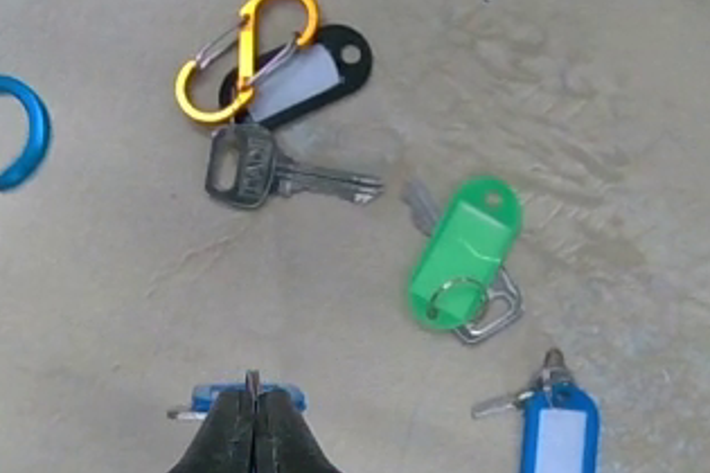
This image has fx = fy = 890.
Which edge of the photo, left or right, is the green-tagged key at (467, 246) nearer to?

Right

Dragging the green-tagged key at (467, 246) to the right in the image: toward the centre or away from the centre?

Away from the centre

